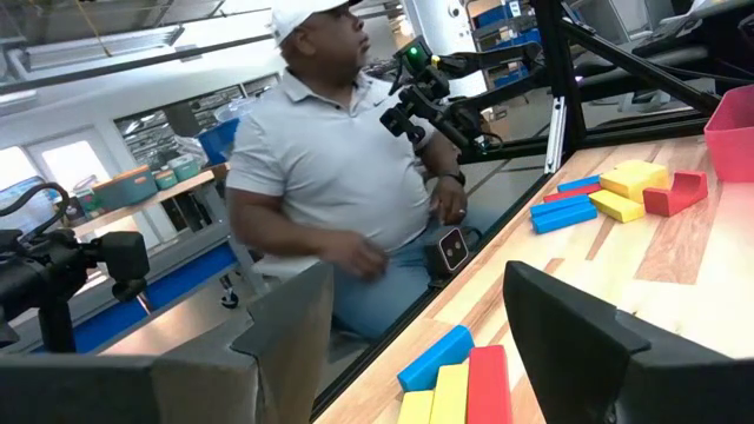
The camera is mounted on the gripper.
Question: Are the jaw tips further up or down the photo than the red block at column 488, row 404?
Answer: up

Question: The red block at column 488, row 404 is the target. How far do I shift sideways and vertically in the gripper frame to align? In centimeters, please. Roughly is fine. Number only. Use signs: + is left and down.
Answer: (-7, 17)

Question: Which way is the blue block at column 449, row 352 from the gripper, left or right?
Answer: right

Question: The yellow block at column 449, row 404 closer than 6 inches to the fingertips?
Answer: no

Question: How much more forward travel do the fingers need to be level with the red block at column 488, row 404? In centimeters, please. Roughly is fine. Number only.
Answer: 11

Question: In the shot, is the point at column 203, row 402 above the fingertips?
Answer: no

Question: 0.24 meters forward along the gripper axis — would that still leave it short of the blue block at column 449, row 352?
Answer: no

